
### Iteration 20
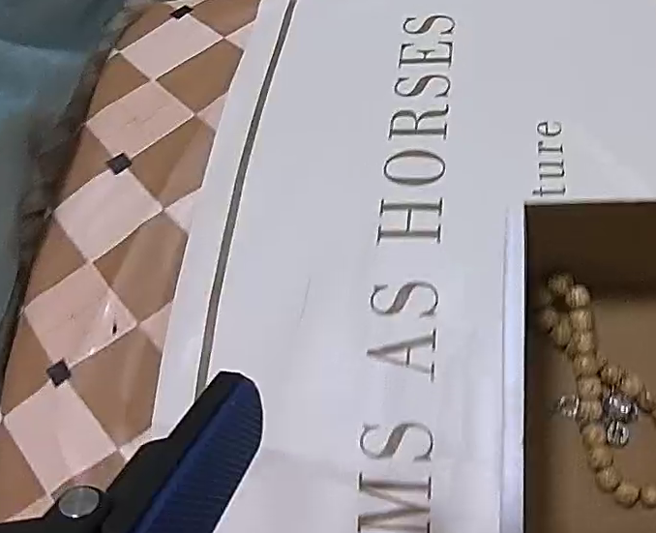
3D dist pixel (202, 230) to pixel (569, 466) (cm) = 19.2
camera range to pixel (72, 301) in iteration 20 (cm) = 28.7

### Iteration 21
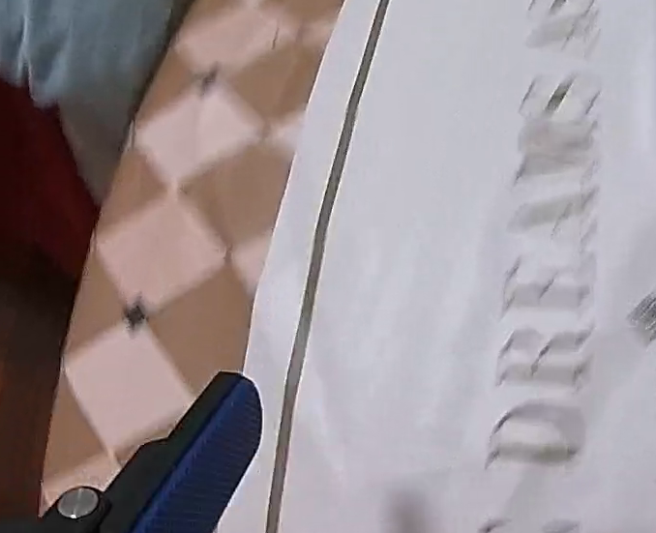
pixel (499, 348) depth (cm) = 18.8
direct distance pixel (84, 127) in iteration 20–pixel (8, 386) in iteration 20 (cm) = 15.7
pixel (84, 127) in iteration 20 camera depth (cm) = 33.9

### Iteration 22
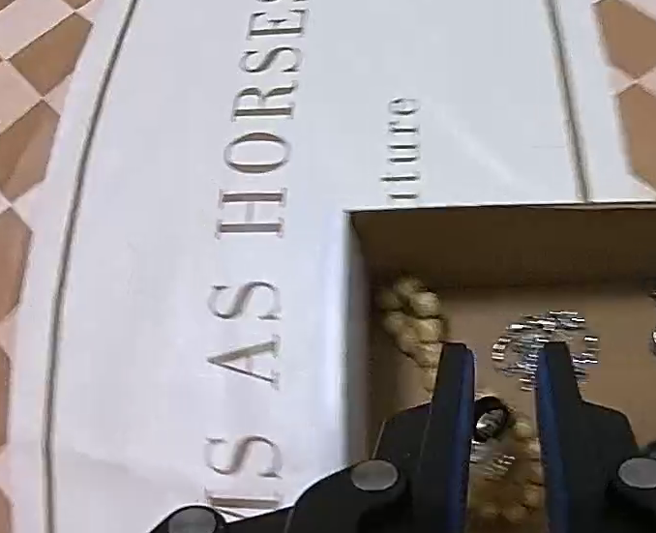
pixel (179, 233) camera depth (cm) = 24.0
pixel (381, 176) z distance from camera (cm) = 23.7
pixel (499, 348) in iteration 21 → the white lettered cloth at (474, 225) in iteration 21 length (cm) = 4.6
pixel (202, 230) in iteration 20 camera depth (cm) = 28.2
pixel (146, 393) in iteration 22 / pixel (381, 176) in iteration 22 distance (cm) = 12.7
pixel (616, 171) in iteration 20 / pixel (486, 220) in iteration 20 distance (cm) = 6.4
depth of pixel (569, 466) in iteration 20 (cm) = 19.5
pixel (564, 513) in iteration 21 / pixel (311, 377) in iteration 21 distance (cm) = 9.7
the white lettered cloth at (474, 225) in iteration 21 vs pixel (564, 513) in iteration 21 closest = pixel (564, 513) in iteration 21
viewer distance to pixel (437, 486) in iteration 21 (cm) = 18.0
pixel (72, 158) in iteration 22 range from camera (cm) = 26.0
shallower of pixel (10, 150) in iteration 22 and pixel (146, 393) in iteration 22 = pixel (146, 393) in iteration 22
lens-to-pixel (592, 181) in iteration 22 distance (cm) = 22.4
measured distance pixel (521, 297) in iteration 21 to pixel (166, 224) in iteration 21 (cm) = 15.5
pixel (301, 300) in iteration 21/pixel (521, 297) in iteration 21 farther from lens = pixel (301, 300) in iteration 21
